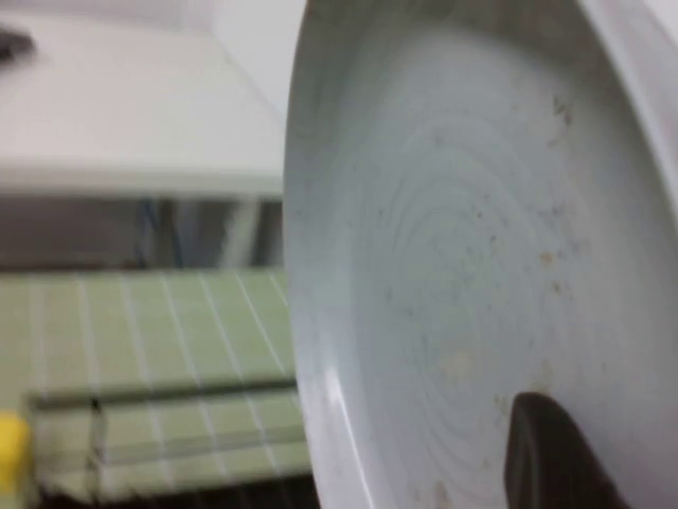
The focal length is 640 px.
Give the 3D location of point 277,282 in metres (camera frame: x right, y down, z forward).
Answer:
(-0.063, 0.015, 0.674)

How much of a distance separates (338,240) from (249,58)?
0.83 meters

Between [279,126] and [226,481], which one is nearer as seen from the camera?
[226,481]

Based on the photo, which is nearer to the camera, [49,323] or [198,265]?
[49,323]

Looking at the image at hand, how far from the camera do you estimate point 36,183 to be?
68.9 centimetres

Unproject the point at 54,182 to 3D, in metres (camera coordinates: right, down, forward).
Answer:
(-0.303, -0.092, 0.695)

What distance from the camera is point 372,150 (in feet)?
0.62

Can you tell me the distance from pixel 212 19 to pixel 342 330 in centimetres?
107.5

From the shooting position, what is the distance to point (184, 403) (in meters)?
0.51

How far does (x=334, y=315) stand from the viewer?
0.22m

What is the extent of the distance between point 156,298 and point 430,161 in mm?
486

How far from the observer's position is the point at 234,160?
2.498ft

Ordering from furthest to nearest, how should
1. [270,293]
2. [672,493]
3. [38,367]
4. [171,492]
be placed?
1. [270,293]
2. [38,367]
3. [171,492]
4. [672,493]

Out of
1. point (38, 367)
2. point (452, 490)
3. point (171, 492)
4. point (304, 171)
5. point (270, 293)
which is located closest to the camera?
point (452, 490)

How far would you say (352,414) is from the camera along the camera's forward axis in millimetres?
218

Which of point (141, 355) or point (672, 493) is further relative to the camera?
point (141, 355)

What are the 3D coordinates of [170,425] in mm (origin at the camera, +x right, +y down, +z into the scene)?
(-126, 119, 488)

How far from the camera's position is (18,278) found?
58.7 centimetres

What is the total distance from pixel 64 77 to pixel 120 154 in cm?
21.6

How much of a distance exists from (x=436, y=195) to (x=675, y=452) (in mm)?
87

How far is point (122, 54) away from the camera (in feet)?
3.22

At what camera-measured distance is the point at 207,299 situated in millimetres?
624

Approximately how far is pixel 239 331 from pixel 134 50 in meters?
0.61
